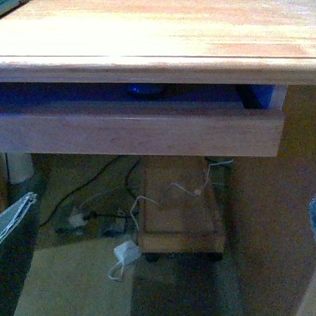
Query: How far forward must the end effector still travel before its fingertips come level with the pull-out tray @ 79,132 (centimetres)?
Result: 22.9
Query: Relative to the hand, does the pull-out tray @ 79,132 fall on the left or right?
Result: left
